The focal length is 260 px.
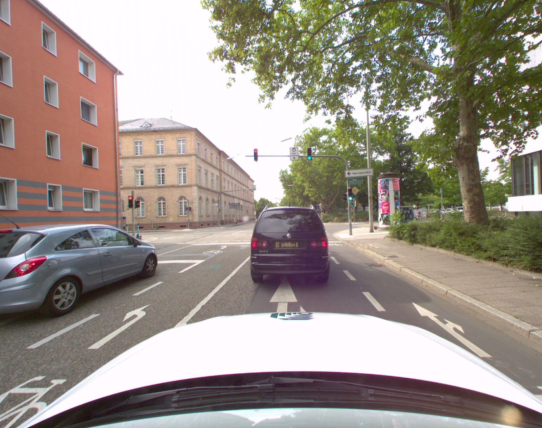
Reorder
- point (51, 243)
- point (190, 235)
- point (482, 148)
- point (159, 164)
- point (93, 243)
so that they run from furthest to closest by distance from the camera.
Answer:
point (159, 164)
point (190, 235)
point (482, 148)
point (93, 243)
point (51, 243)

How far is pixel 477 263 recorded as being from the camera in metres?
6.25

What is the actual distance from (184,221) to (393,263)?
32.9m

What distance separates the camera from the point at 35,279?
3944mm

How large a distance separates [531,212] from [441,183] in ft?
17.7

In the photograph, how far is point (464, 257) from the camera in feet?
22.8

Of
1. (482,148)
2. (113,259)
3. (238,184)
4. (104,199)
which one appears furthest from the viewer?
(238,184)

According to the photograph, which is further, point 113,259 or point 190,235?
point 190,235

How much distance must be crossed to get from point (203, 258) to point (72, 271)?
504 cm

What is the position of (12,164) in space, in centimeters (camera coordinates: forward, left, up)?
(1248, 1158, 218)

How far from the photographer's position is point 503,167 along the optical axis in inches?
1599

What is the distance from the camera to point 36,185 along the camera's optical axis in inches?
531

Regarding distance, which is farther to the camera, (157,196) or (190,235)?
(157,196)

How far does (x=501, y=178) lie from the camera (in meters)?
38.8

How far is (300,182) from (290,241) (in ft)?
170

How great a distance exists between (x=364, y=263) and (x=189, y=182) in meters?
32.3

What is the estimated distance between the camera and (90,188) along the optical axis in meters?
16.9

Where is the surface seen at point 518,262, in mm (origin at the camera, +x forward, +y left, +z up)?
(5164, -5300, -1013)

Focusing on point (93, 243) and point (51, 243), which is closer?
point (51, 243)

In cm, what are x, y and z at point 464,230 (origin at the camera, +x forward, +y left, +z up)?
(716, -566, -48)

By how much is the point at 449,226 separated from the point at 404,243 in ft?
10.2

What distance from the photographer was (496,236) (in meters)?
5.94

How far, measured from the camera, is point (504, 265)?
5.62 m
